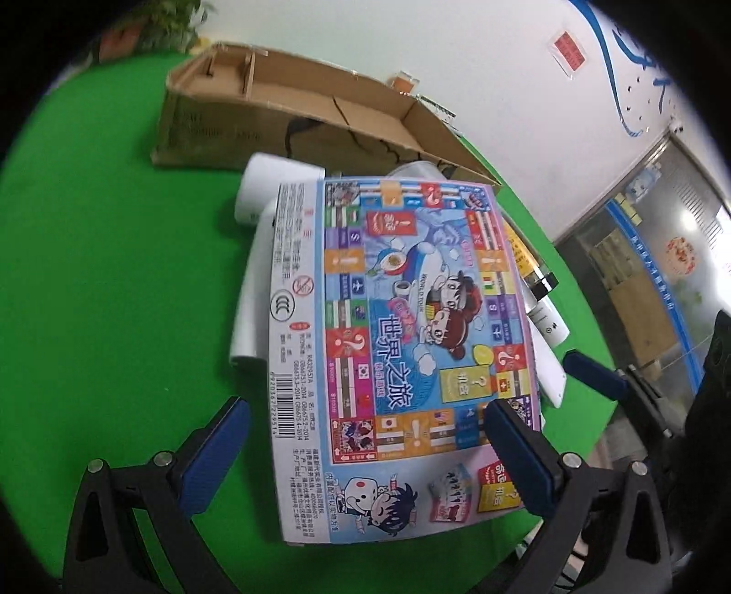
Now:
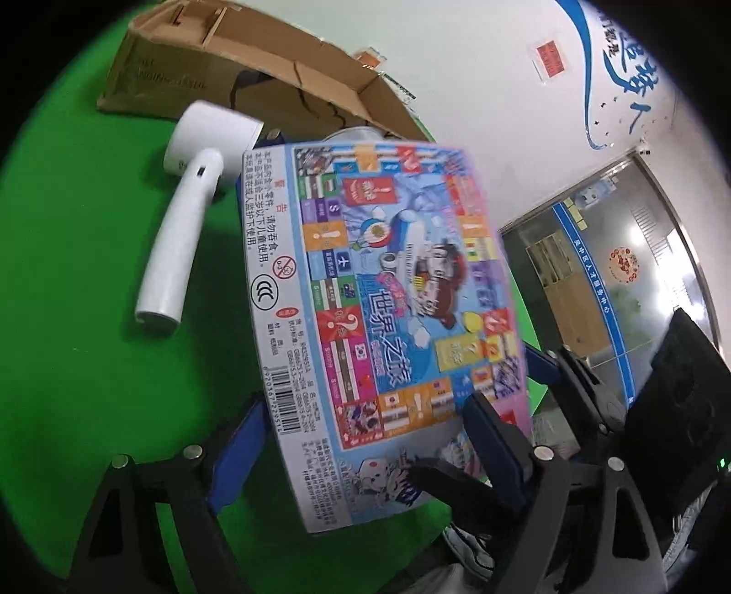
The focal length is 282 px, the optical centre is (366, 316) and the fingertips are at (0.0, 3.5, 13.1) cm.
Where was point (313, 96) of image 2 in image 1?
[363, 135]
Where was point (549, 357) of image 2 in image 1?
[617, 373]
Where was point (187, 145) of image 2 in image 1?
[256, 197]
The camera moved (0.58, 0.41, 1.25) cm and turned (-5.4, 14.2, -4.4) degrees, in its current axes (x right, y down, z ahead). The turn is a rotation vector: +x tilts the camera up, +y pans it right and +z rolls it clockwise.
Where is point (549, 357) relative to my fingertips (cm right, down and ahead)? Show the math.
Same point in image 1: (617, 373)
Lens distortion: too large to triangulate
Depth by eye: about 14.9 cm
Right of the camera: about 11.5 cm
Down from the camera: about 2.6 cm
From the fingertips = (right, down, depth) - fingertips = (11.5, 2.6, 14.9) - (0.0, 3.5, 13.1) = (11.5, -0.9, 1.8) cm
Between the fingers? no
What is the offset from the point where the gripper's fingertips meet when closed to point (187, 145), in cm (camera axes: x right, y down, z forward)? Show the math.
Same point in image 1: (256, 197)
Lens distortion: too large to triangulate
Depth by eye: about 11.6 cm
Right of the camera: about -10.4 cm
Down from the camera: about -9.9 cm
From the fingertips = (right, down, depth) - fingertips = (-10.4, -9.9, 11.6) - (0.0, 3.5, 13.1) = (-10.4, -13.4, -1.5) cm
Between the fingers? no
